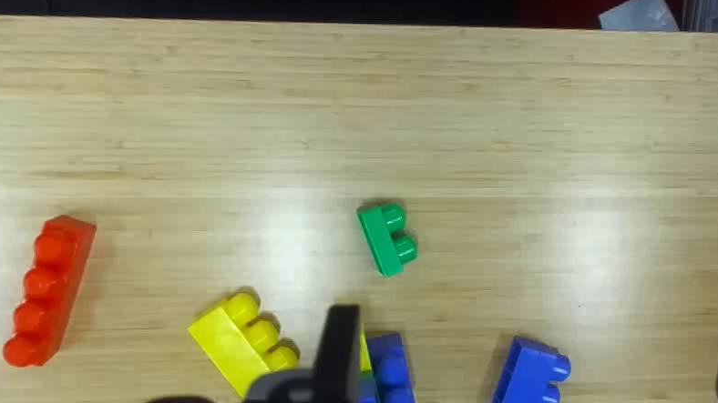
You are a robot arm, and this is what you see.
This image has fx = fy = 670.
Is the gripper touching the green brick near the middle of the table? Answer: No, it isn't
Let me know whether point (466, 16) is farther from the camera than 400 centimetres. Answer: Nope
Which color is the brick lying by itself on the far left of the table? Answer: The brick on the far left is red.
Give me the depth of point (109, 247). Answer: 62.7 centimetres
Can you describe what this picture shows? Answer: Red, yellow, green and blue toy building bricks are spread out on a light wooden table, with a dark, blurry part of the gripper at the bottom edge.
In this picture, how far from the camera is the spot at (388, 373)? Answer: 59.7 centimetres
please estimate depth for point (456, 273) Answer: 63.7 centimetres
